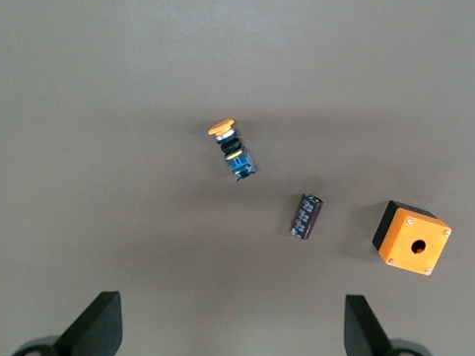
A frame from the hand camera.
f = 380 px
the orange box grip opening: 9.2 cm.
the orange-capped button at (234, 151) → the orange box at (412, 238) length: 27.4 cm.
sensor-to-orange-capped button distance: 51.6 cm.
